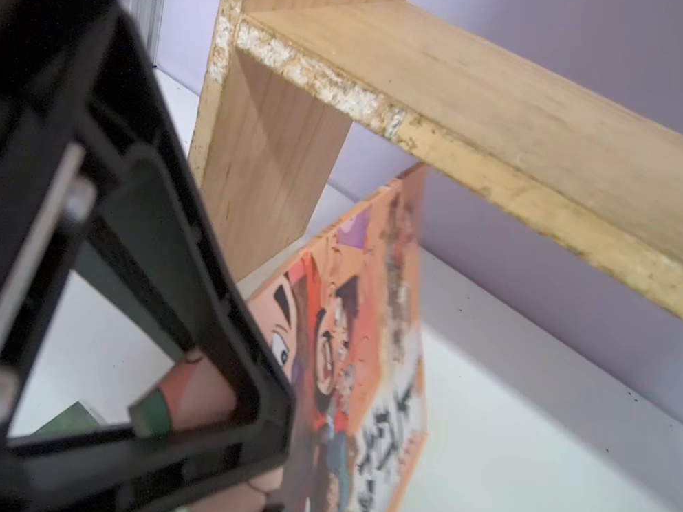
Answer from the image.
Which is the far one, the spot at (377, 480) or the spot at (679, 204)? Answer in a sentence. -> I'd go with the spot at (679, 204).
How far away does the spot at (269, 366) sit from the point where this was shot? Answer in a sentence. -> The depth is 9.4 cm.
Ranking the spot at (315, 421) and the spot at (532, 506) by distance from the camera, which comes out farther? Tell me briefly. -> the spot at (532, 506)
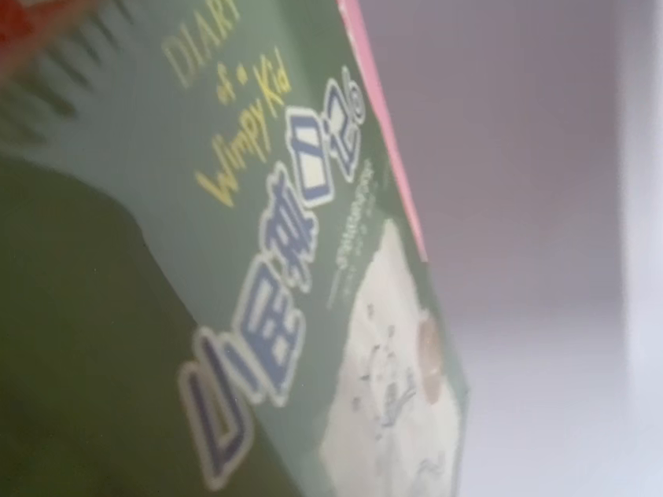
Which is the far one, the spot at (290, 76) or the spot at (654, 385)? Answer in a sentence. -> I'd go with the spot at (654, 385).
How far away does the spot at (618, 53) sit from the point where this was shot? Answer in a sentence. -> The depth is 33.1 cm.
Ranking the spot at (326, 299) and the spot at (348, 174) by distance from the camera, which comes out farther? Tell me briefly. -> the spot at (348, 174)
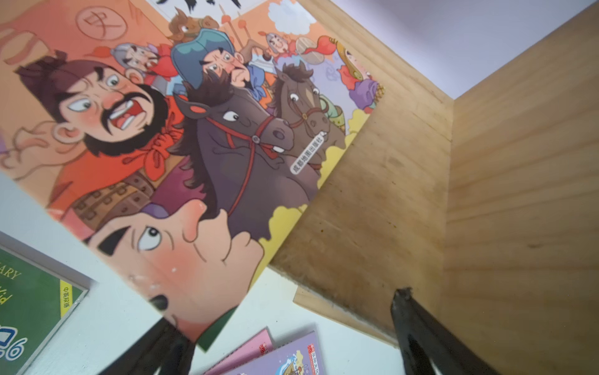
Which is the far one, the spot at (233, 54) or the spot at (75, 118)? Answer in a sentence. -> I'd go with the spot at (233, 54).
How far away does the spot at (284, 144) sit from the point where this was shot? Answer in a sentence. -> The depth is 11.1 cm.
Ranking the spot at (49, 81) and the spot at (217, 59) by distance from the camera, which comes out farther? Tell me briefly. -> the spot at (217, 59)
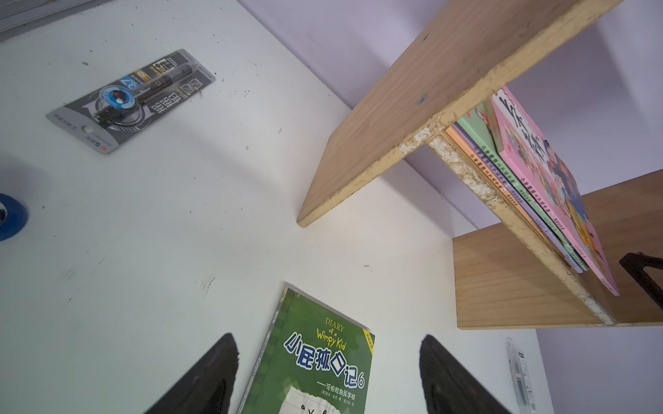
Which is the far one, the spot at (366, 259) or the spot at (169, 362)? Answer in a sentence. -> I'd go with the spot at (366, 259).
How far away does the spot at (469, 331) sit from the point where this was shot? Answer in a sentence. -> The depth is 48.7 cm.
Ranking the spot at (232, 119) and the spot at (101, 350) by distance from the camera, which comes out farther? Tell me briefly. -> the spot at (232, 119)
